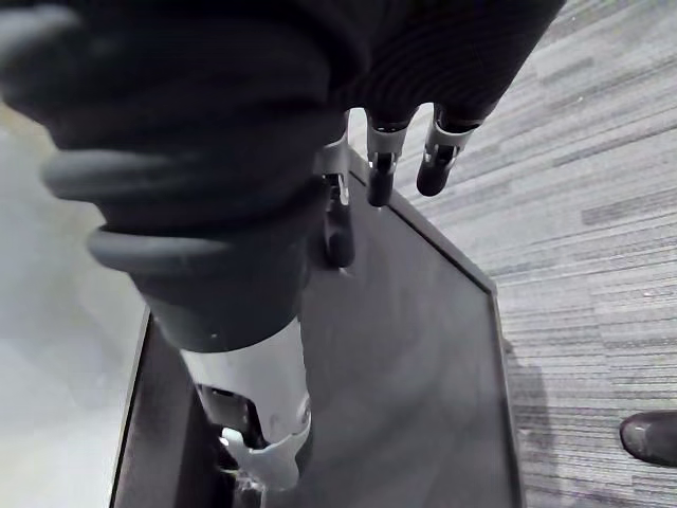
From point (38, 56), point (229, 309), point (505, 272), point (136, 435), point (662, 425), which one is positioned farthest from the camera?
point (505, 272)

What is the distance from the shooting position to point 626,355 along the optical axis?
498mm

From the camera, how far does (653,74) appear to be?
0.589 m

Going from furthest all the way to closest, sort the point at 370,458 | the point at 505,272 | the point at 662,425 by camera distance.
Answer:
1. the point at 505,272
2. the point at 662,425
3. the point at 370,458

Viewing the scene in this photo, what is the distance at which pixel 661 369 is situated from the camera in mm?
470

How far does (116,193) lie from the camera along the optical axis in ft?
0.157

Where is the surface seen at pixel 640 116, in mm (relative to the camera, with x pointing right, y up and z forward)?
(575, 278, 582)

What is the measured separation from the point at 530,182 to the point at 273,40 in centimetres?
76.1

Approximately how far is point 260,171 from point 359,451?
16.5 cm

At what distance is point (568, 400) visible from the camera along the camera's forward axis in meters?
0.527

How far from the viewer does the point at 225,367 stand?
0.067 m

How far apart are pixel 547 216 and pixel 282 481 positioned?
27.68 inches

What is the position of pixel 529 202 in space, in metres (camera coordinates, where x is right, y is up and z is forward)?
(0.404, 0.130, 0.649)

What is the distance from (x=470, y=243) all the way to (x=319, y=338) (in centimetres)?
62.4

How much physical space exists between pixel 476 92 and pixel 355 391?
0.499 ft

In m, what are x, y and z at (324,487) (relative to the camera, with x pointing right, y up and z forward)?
(-0.003, -0.099, 0.144)

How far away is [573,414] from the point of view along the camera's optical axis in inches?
20.37

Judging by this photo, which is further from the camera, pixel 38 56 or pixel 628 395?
pixel 628 395

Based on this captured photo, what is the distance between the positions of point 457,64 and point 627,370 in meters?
0.643

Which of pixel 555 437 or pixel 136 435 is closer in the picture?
pixel 136 435

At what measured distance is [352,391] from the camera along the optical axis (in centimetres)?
17.7

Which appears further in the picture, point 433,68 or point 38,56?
point 433,68

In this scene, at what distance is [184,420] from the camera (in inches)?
3.87
